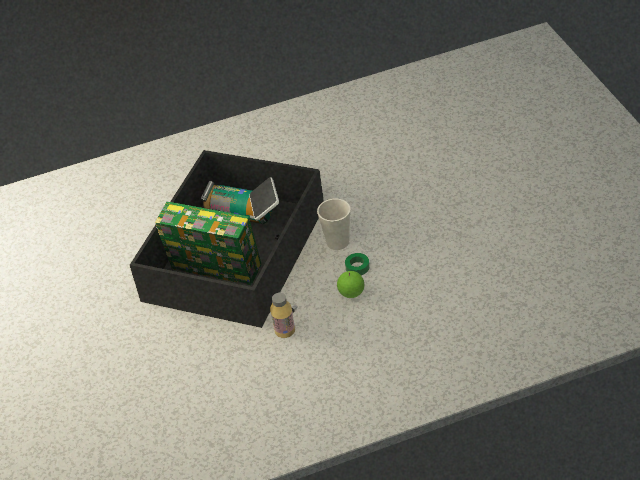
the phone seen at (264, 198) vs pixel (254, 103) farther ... pixel (254, 103)
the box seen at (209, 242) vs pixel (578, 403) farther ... pixel (578, 403)
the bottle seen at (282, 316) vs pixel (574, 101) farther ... pixel (574, 101)
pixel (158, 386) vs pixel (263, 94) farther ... pixel (263, 94)
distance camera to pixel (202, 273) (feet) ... 9
